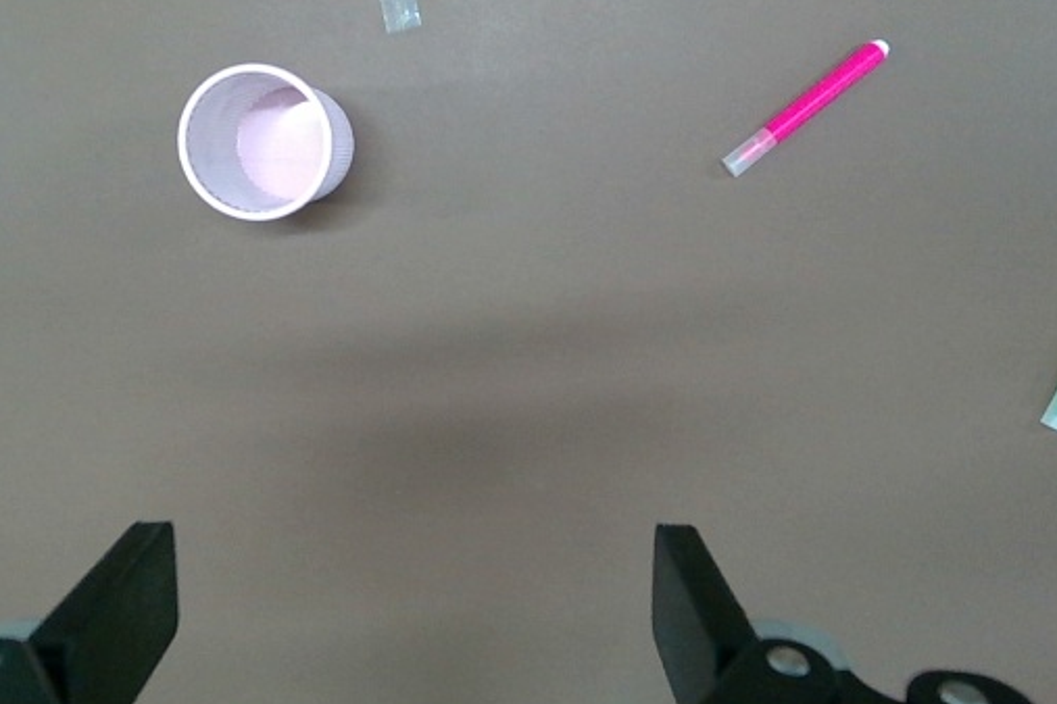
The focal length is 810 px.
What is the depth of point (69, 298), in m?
0.577
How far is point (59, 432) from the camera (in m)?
0.589
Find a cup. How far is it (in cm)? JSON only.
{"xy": [263, 144], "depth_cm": 55.7}
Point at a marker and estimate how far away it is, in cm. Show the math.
Location: (805, 111)
Endpoints: (729, 169), (884, 43)
Size in pixels = √((884 − 729)² + (169 − 43)²) = 200 px
Actual size ≈ 13.2 cm
Distance = focal length × actual size ÷ size in pixels = 810 × 13.2 ÷ 200 = 53.5 cm
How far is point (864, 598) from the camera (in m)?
0.591
